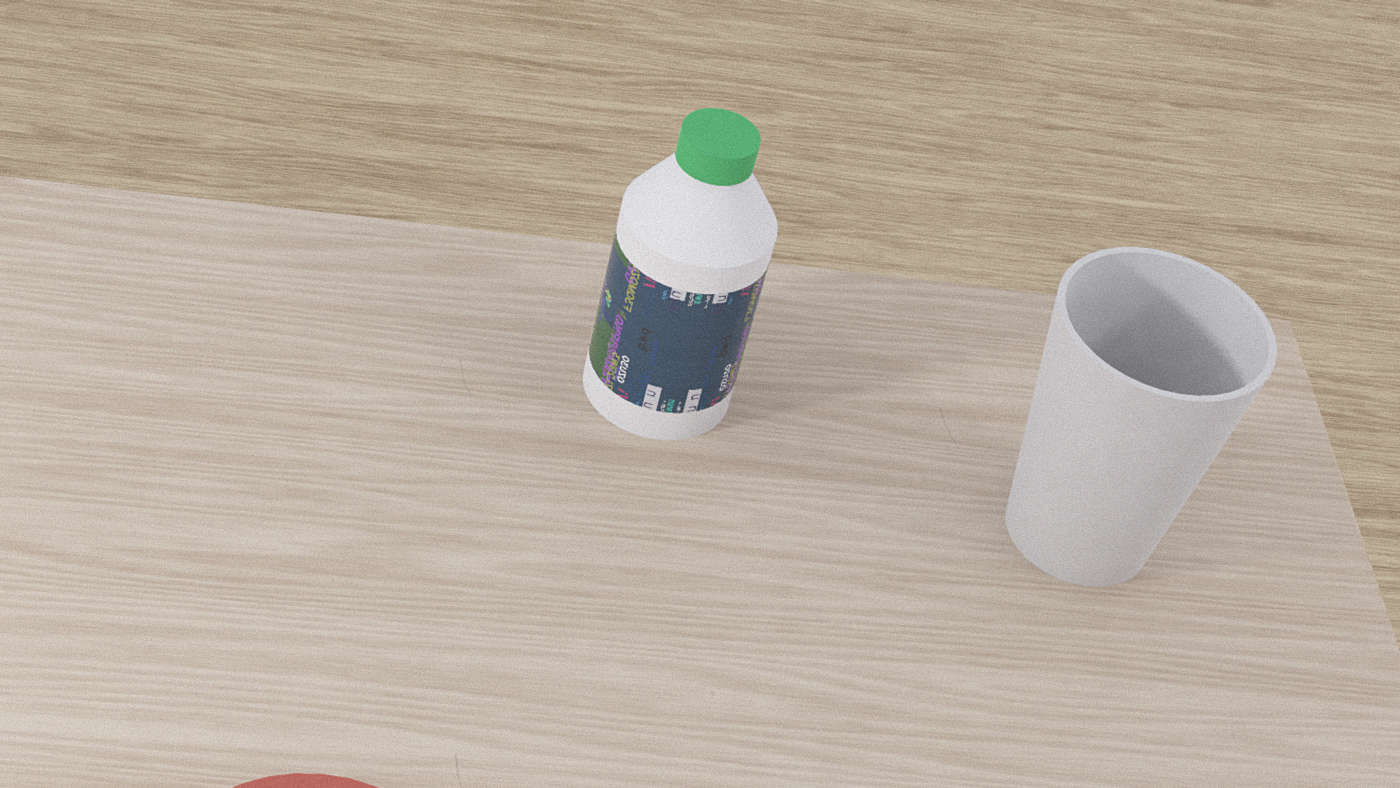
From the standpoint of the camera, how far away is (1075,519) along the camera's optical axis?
3.196 feet

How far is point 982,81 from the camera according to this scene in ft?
9.46

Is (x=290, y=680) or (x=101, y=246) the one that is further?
(x=101, y=246)

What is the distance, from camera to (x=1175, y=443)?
934 millimetres

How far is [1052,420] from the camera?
37.66 inches

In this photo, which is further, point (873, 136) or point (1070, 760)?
point (873, 136)

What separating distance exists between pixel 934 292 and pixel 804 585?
0.19 metres

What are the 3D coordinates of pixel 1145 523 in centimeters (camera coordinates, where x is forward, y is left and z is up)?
(97.2, -16.9, -4.9)

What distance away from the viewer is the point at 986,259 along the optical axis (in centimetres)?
265.0

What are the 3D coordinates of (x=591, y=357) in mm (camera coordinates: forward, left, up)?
(1014, 43, 14)

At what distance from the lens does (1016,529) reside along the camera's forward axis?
100.5 cm

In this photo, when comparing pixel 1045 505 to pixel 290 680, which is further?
pixel 1045 505

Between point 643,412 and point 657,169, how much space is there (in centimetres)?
10.0

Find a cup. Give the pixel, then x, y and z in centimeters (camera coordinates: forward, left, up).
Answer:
[1119, 428], at (93.2, -15.3, -1.3)

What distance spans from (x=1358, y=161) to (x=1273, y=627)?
6.606ft

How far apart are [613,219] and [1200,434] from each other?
167.8cm

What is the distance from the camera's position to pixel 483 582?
3.083ft

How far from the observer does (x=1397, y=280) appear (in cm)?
276.5
